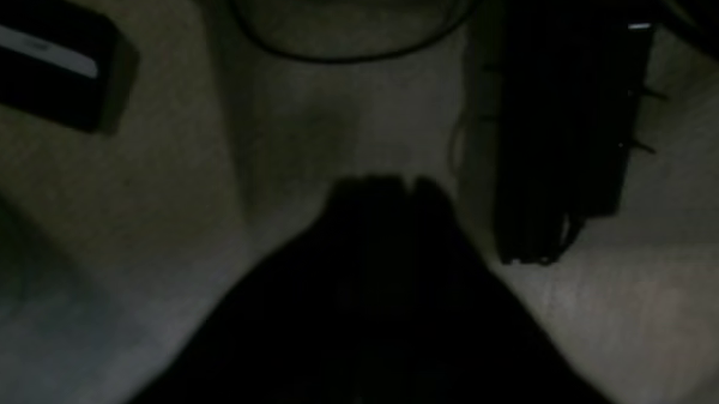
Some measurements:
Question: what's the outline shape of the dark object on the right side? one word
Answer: Rectangular

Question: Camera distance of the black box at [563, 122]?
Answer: 593 mm

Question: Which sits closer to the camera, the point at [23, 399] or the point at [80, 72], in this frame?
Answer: the point at [80, 72]

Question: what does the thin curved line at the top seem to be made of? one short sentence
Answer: It looks like a dark, plastic- or rubber-coated cable.

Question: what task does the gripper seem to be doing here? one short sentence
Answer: No clear task is visible; the camera is just looking at a dim surface with some dark objects and a cable on it.

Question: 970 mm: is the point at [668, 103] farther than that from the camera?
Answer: no

